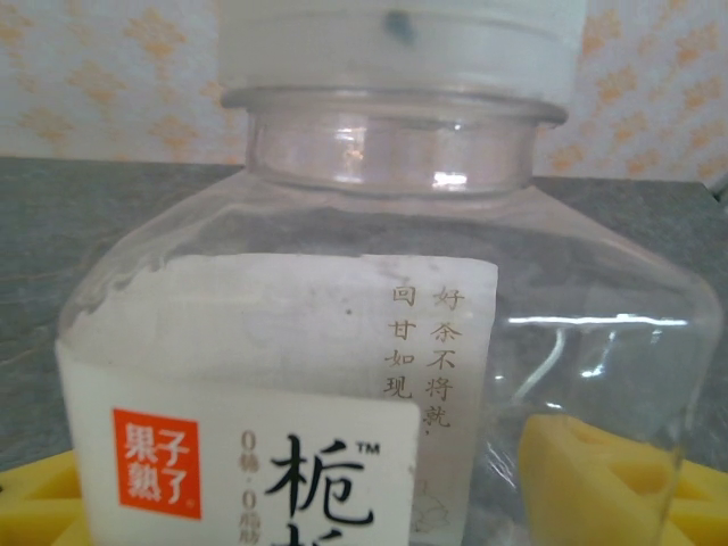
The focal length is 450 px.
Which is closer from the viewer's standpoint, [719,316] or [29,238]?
[29,238]

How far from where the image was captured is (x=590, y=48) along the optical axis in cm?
54.1

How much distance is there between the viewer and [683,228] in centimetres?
69.9

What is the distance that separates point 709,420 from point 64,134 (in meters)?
0.839

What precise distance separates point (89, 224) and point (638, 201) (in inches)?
31.16

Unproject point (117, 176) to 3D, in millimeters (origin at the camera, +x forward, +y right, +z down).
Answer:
(556, -301, -122)

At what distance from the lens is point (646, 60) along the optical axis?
566 millimetres

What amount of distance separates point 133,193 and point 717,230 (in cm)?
86.9

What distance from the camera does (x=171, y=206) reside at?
54.5 cm

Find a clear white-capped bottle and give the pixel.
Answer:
[375,341]

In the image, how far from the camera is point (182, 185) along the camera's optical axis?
56.7 cm

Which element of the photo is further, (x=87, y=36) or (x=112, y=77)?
(x=112, y=77)

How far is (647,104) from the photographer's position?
624 millimetres

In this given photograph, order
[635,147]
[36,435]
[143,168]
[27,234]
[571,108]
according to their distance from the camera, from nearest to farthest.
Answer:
[36,435] → [27,234] → [143,168] → [571,108] → [635,147]

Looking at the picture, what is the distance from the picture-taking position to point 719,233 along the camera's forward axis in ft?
2.321

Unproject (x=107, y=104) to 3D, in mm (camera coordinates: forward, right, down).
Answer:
(522, -295, -200)

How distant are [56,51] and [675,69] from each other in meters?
0.745

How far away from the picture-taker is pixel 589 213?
2.222 ft
